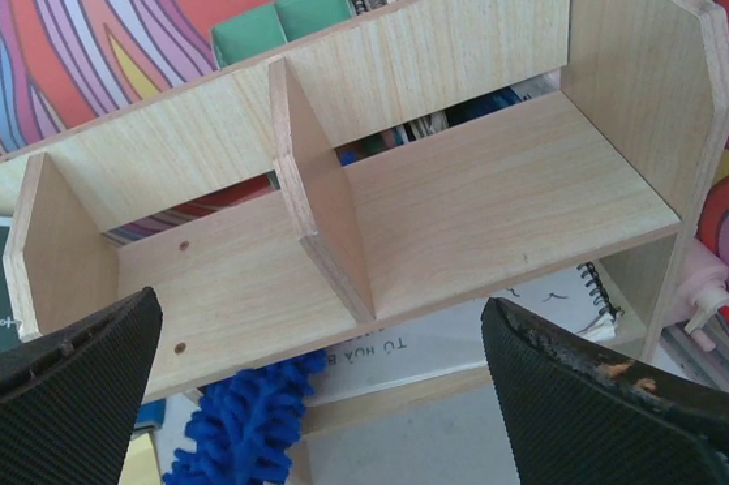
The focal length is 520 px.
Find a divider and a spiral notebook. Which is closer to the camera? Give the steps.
Divider: pixel (317, 191), depth ≈ 28.0 cm
Spiral notebook: pixel (436, 344), depth ≈ 41.1 cm
Comparison: 28.0 < 41.1
Closer to the camera: divider
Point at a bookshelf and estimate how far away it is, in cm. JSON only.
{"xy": [595, 168], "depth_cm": 33.2}
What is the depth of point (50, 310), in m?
0.289
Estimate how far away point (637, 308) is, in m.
0.388
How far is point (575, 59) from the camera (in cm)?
34.9
